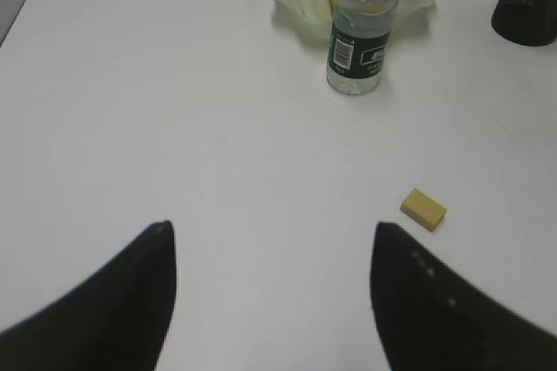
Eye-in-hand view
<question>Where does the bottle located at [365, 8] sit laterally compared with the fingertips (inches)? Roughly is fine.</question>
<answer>3 inches to the right</answer>
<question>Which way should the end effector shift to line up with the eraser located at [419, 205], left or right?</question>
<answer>right</answer>
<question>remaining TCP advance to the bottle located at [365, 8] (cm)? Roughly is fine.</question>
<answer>33 centimeters</answer>
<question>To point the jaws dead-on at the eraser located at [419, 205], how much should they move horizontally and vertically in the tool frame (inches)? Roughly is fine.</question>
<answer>5 inches to the right, then 5 inches down</answer>
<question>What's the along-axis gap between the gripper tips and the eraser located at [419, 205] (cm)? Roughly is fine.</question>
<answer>24 centimeters</answer>
